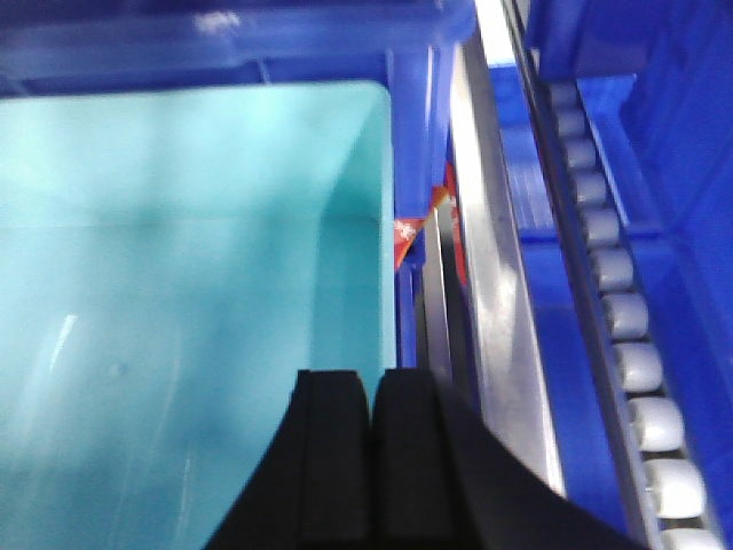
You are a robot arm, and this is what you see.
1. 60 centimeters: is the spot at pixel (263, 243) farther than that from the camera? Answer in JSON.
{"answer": false}
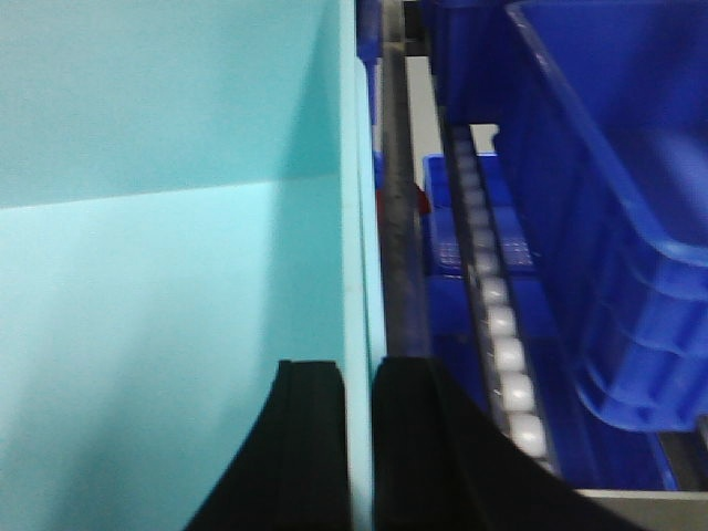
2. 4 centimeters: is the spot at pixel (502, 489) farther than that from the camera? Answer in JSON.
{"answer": true}
